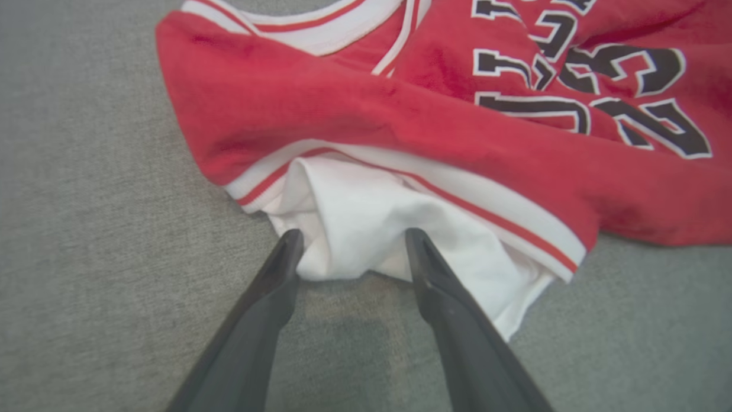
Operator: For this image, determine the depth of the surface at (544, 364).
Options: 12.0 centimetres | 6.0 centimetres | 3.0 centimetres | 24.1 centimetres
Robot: 12.0 centimetres
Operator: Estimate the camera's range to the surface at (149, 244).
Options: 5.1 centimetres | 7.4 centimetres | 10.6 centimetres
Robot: 10.6 centimetres
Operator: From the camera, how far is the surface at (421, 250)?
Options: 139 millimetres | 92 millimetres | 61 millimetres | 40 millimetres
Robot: 92 millimetres
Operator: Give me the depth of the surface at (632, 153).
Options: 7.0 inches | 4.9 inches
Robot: 4.9 inches
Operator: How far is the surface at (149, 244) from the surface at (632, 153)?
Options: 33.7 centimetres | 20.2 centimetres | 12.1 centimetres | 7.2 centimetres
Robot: 20.2 centimetres
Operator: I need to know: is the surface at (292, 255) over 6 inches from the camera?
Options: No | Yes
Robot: No
